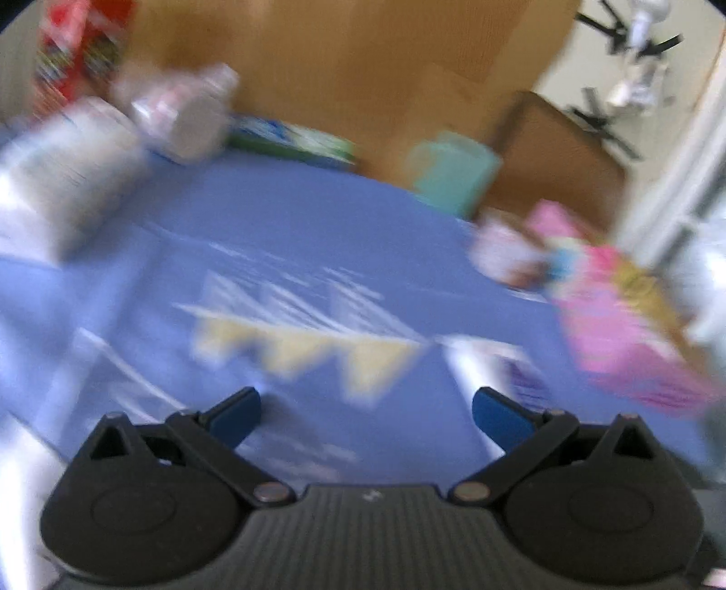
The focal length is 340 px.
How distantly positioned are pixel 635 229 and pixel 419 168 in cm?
56.4

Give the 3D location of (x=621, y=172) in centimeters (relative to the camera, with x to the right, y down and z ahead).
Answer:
(49.1, -27.3, 48.6)

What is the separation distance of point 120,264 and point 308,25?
14.97 inches

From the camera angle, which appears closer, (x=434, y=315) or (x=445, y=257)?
(x=434, y=315)

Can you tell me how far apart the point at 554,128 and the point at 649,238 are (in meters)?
0.405

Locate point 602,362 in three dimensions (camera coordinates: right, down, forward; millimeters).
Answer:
(217, 47, 263)

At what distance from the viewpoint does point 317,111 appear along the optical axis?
407 millimetres

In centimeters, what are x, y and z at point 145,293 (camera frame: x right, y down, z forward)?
(-12.7, -1.0, 16.1)

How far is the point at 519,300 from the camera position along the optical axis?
0.319 metres

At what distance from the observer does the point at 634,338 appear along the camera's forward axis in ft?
0.771

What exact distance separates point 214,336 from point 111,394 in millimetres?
64

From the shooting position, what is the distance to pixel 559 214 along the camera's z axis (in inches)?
15.53

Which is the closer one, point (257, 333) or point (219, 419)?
point (219, 419)

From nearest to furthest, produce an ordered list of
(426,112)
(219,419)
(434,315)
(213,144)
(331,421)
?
1. (219,419)
2. (331,421)
3. (434,315)
4. (213,144)
5. (426,112)

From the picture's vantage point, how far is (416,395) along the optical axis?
0.189 meters

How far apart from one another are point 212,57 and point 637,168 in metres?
0.803

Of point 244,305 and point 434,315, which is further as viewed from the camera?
point 434,315

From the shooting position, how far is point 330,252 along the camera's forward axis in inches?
10.13

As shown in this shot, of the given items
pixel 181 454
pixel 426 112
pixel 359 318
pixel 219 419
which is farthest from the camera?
pixel 426 112

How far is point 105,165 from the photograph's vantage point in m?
0.166

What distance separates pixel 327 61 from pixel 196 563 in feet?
1.613

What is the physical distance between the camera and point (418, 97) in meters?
0.408

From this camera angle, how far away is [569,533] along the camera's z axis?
4.2cm
